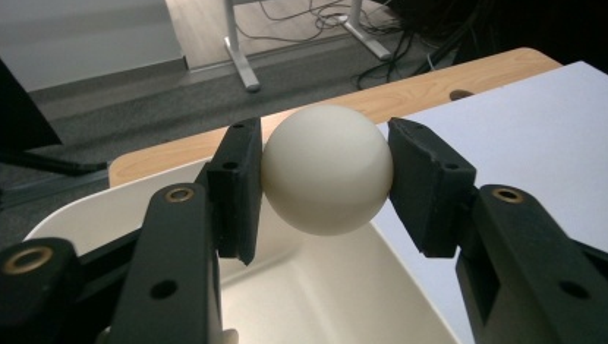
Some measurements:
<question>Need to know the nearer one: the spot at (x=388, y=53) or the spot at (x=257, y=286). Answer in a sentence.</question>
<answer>The spot at (x=257, y=286) is in front.</answer>
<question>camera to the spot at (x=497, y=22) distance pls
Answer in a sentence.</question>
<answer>That's 1.4 m.</answer>
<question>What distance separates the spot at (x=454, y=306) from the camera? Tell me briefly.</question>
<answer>Around 0.3 m.</answer>
